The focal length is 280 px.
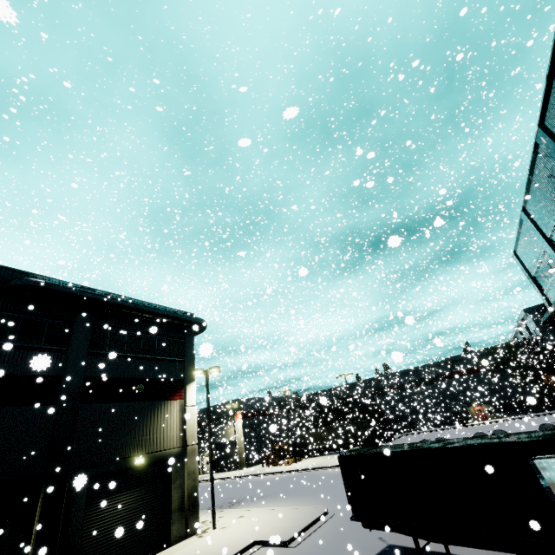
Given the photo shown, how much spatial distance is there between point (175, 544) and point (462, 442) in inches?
683

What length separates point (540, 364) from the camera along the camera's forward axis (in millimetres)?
59656

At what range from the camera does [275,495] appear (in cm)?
2477

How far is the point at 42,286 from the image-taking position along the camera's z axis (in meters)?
15.0

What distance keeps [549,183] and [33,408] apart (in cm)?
2884

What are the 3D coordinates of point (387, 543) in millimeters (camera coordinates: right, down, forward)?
(4775, 11569, 12078)

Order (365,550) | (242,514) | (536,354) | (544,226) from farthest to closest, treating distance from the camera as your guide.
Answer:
(536,354) > (242,514) > (544,226) > (365,550)

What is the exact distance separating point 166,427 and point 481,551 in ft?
56.6

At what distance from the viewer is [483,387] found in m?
48.8

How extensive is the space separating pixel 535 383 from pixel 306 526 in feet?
165

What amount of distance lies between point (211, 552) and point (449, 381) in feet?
170

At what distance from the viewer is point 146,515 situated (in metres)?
16.1

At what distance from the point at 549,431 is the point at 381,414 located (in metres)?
43.9

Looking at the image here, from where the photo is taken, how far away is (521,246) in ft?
75.3

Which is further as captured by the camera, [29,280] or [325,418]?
[325,418]

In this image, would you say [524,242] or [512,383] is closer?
[524,242]

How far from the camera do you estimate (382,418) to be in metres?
47.0

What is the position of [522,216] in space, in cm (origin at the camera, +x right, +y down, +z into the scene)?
(1704, -425, 1930)

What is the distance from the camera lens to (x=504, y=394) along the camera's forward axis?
46.9 m

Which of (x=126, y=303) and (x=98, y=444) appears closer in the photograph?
(x=98, y=444)

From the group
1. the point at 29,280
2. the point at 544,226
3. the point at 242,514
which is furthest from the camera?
the point at 242,514

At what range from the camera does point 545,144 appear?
512 inches

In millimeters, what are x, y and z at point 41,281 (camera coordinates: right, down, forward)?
(-12880, 213, 15125)
